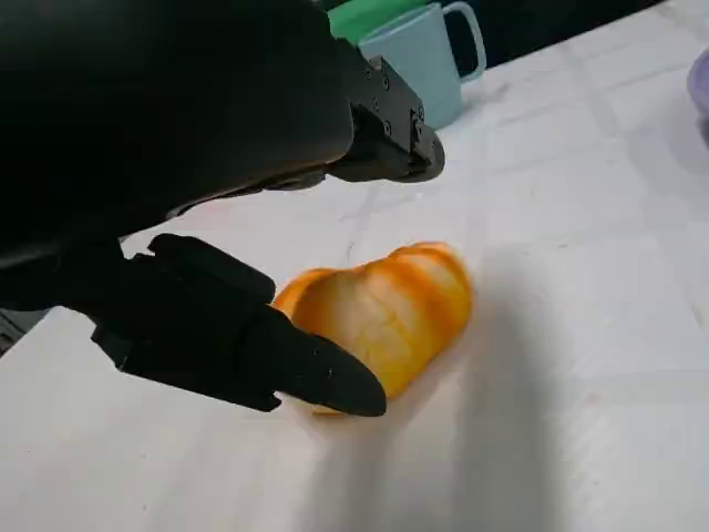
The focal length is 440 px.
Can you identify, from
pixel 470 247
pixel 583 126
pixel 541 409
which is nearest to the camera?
pixel 541 409

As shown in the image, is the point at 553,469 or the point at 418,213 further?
the point at 418,213

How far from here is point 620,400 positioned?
0.145m

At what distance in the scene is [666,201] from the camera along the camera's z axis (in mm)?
211

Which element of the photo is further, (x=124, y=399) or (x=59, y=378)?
(x=59, y=378)

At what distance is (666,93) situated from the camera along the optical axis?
0.290 metres

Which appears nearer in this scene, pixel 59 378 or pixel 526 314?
pixel 526 314

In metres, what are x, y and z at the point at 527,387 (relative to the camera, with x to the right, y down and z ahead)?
(0.063, 0.045, 0.164)

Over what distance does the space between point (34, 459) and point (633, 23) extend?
0.606m

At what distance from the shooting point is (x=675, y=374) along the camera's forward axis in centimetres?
14.4

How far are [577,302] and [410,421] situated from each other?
0.287 feet

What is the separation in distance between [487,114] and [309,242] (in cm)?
20.1

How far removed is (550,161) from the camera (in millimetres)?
285

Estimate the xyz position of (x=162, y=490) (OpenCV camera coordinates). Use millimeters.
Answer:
(-93, 105, 202)

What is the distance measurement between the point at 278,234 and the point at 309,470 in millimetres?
239

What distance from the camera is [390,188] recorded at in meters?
0.356

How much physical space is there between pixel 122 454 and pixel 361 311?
171 mm

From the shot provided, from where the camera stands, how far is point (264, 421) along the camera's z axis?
20.9 cm

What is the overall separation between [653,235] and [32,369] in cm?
47.7

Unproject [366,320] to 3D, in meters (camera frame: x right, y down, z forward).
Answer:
(0.002, 0.020, 0.164)

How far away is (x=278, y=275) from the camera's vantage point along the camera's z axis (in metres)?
0.322

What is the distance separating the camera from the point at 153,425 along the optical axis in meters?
0.245

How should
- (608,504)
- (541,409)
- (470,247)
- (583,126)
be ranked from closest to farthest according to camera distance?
(608,504) → (541,409) → (470,247) → (583,126)
